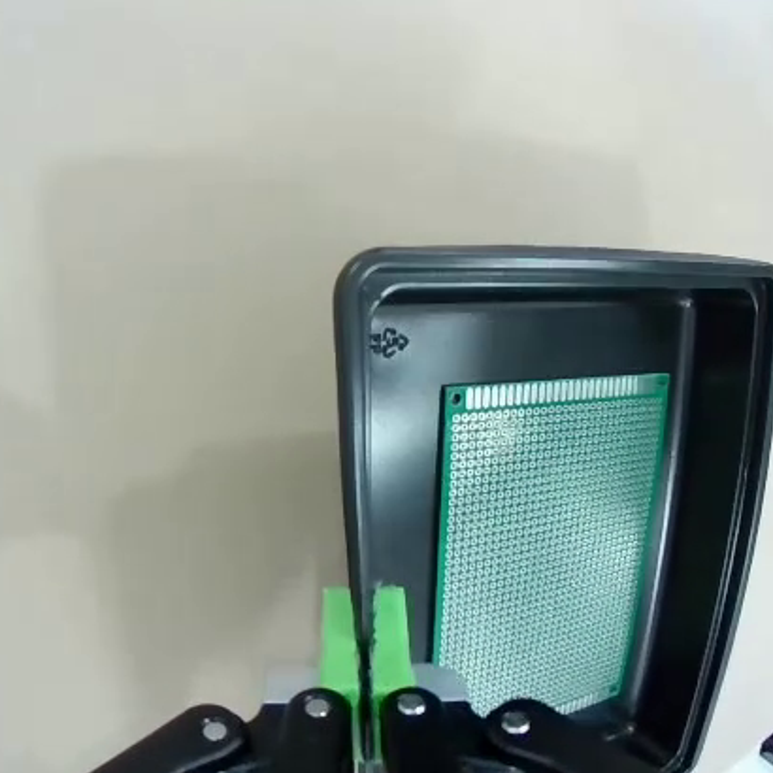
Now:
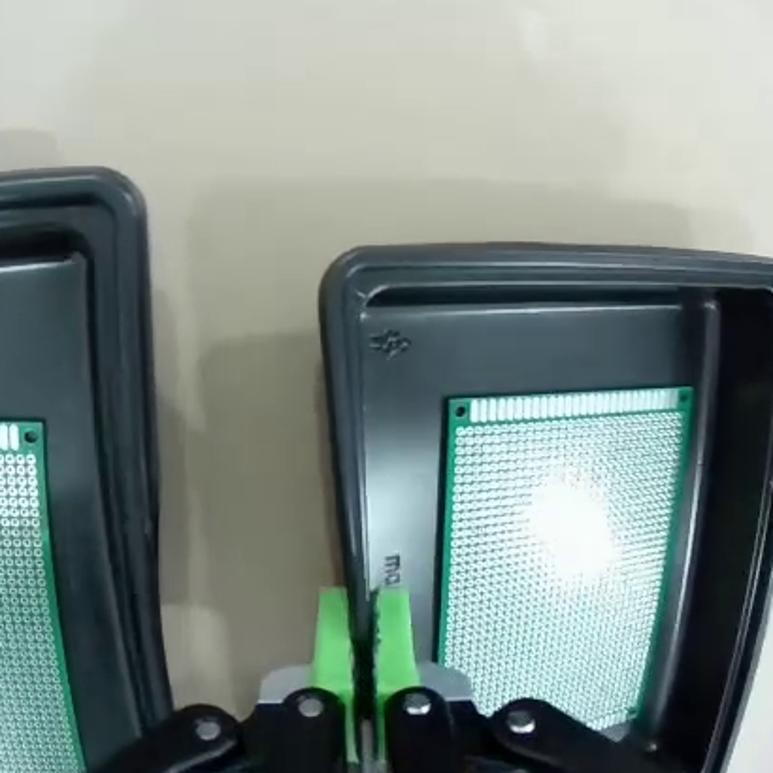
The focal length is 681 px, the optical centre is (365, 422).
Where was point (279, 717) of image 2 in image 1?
on the gripper
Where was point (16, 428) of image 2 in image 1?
out of view
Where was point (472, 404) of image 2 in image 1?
moved
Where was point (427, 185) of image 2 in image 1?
out of view
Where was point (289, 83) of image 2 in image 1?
out of view
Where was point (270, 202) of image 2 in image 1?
out of view
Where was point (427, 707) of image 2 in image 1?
on the gripper
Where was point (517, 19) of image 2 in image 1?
out of view
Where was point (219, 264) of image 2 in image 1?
out of view
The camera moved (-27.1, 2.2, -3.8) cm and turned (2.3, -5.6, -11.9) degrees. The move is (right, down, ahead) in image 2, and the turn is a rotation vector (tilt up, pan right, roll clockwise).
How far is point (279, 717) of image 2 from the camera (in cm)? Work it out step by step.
Match in image 1: it moves with the camera, so can't triangulate
Depth ≈ 11.2 cm
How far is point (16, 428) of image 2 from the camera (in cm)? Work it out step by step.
Match in image 1: out of view, so can't triangulate
Depth ≈ 13.9 cm
